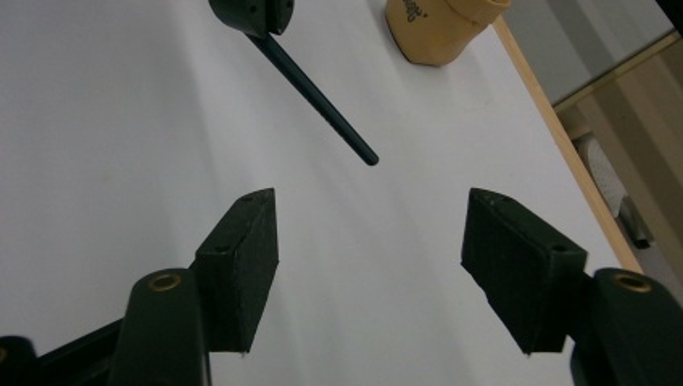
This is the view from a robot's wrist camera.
Depth to point <666, 198>, please. 110 cm
Please tell me the depth of point <566, 253> as seen from the camera. 7 cm
Point <242, 316> or point <382, 39>: which one is farther away from the camera? point <382, 39>
